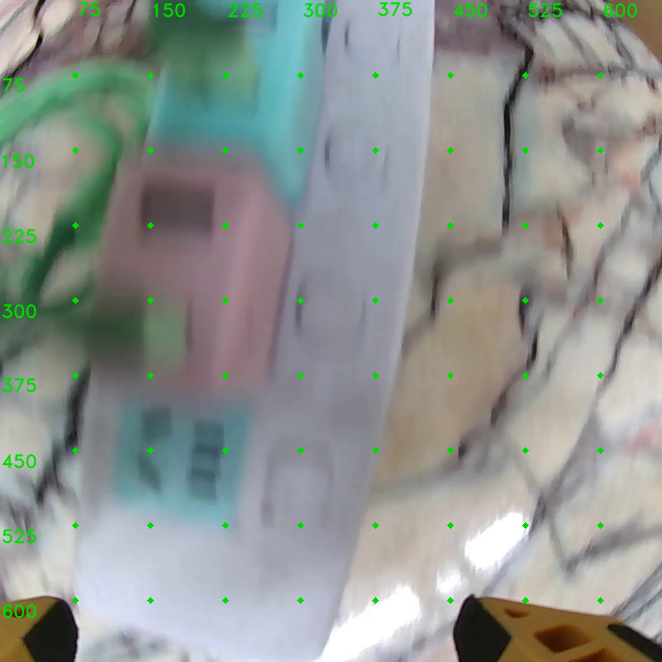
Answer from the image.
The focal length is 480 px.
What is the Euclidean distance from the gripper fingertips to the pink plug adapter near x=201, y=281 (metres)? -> 0.066 m
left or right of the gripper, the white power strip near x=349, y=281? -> right
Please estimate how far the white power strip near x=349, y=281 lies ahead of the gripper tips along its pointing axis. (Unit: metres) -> 0.052 m
